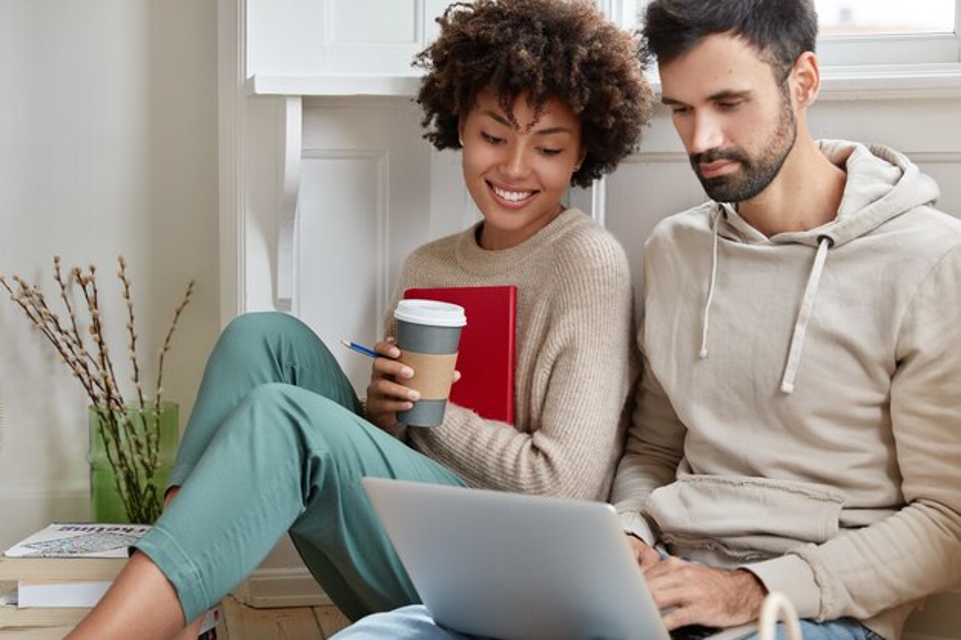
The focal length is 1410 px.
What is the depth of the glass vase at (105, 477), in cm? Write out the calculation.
Edge pixels: (92, 408), (92, 519)
Physical span: about 21.5 cm
Span in the image = 519 - 408 = 111 px
Distance from the camera = focal length * physical span / span in the image = 1410 * 21.5 / 111 = 273.1 cm
